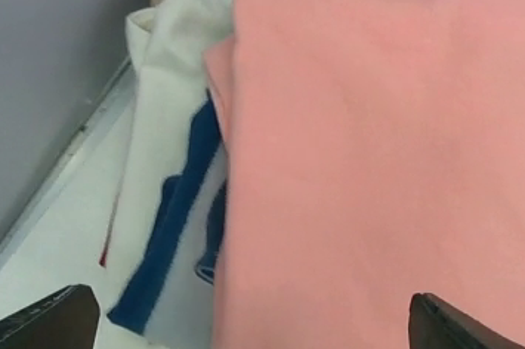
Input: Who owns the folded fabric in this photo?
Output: Can't tell from the photo.
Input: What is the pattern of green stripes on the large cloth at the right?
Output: The large cloth at the right has no green stripes; it is plain pink.
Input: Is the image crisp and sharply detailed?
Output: No, it's rather soft and blurry.
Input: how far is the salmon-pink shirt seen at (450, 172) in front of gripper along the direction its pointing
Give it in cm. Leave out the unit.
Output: 11.2
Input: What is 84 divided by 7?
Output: 12
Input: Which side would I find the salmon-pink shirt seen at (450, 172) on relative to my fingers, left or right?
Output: right
